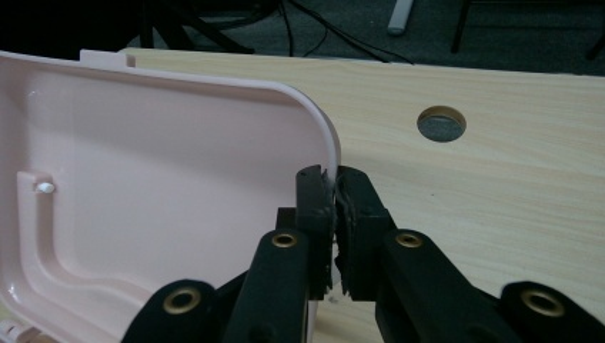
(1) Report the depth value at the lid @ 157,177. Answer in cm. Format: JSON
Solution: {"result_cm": 20.4}
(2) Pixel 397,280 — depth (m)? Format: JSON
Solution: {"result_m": 0.064}
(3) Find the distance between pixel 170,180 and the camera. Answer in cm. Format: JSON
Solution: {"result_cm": 20.1}
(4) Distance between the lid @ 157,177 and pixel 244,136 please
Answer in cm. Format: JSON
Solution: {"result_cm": 7.4}
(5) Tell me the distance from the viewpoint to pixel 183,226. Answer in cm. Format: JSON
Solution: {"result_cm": 19.9}
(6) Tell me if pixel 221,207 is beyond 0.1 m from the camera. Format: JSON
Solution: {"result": true}
